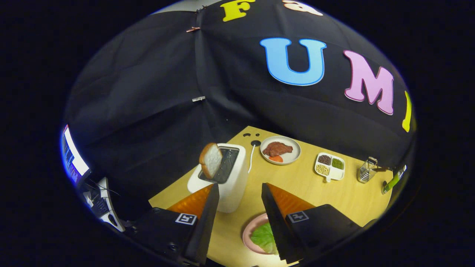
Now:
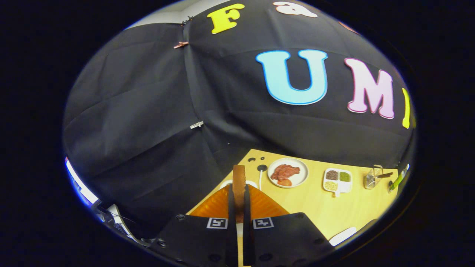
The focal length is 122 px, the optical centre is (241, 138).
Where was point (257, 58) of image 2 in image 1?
[261, 42]
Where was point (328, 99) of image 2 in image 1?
[325, 84]
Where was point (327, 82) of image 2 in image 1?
[324, 68]
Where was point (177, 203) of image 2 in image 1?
[168, 176]
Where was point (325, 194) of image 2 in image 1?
[315, 177]
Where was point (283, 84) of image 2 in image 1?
[283, 66]
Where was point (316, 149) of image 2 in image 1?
[311, 131]
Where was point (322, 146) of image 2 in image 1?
[317, 129]
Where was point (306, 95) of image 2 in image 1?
[303, 77]
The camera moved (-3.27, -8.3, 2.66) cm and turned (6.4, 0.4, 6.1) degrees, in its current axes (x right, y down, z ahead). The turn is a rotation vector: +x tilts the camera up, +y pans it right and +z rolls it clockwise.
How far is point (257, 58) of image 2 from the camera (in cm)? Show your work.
Same point in image 1: (261, 42)
Lens distortion: too large to triangulate
Estimated depth ≈ 44.1 cm
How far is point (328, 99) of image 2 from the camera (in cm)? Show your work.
Same point in image 1: (325, 84)
Lens distortion: too large to triangulate
Estimated depth ≈ 39.9 cm
